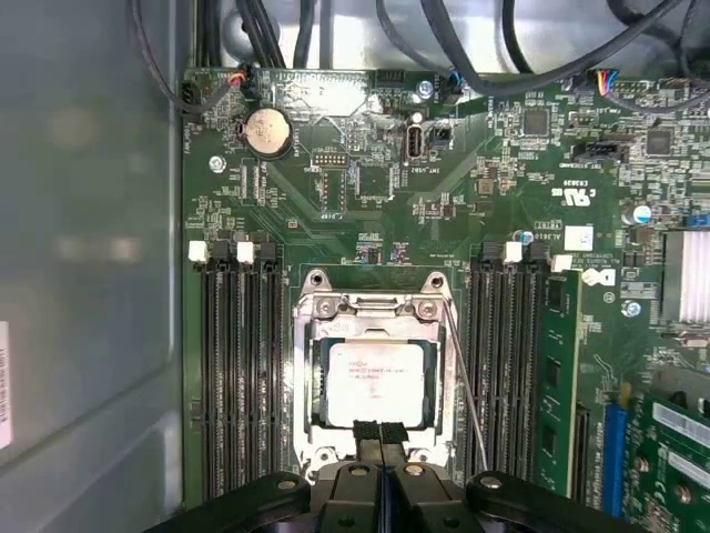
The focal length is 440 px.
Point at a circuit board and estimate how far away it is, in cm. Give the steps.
Pixel: (375, 182)
Opposite edges: (184, 288), (660, 289)
Size in the image = sqrt((660 - 184)**2 + (289 - 288)**2) = 476 px
True size ~ 22.9 cm
Distance = focal length * true size / size in the image = 440 * 22.9 / 476 = 21.2 cm
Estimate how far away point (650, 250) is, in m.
0.208
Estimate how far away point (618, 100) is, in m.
0.190
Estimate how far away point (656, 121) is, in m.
0.205
